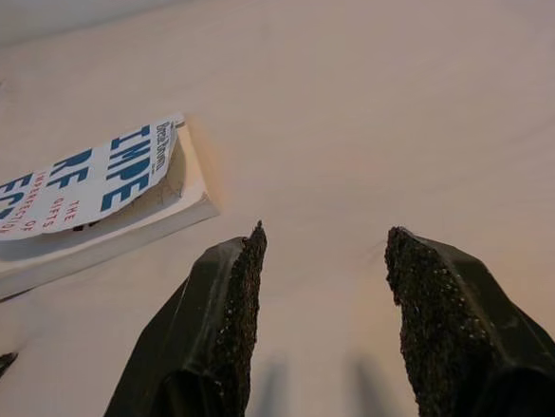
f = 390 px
- Which is nearer in depth, pixel (424, 106) or pixel (281, 78)?
- It's pixel (424, 106).
- Which one's further back, pixel (185, 105) or pixel (15, 352)?
- I'd go with pixel (185, 105).
- Give me the range from the camera to pixel (175, 342).
- Roughly 0.064 metres.
